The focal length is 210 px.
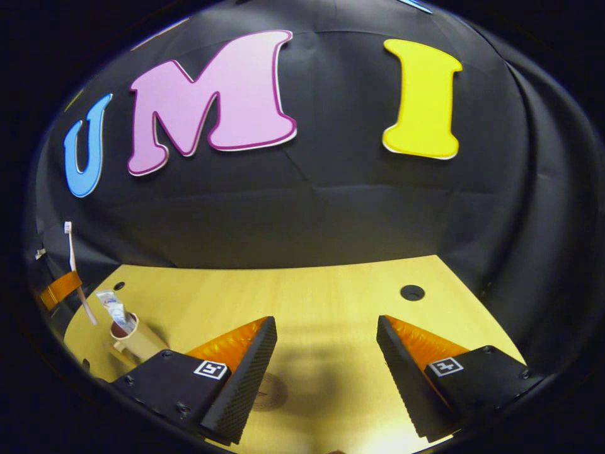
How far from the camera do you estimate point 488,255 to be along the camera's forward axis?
41.4 cm

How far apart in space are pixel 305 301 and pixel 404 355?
12.10 inches

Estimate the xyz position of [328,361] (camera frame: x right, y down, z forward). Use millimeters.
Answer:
(32, 218, 229)

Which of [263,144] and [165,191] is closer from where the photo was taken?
[263,144]

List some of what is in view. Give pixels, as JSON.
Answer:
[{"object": "cup", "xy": [131, 339]}]

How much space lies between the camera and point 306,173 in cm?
34.0

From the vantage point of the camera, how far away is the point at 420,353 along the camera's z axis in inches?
2.83

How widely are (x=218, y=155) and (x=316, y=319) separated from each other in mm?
363

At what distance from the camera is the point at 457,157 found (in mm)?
306

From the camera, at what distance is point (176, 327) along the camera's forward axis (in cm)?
29.7

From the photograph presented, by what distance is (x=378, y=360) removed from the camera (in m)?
0.22

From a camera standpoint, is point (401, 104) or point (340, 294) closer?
point (401, 104)

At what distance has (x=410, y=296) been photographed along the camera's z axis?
0.34 meters

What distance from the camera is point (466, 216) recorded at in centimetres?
38.3

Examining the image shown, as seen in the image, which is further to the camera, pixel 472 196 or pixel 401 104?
pixel 472 196

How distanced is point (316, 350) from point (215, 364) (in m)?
0.24

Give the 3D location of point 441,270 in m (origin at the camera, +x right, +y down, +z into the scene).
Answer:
(0.334, 0.118, 0.397)

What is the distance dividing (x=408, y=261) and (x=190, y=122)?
0.58 meters
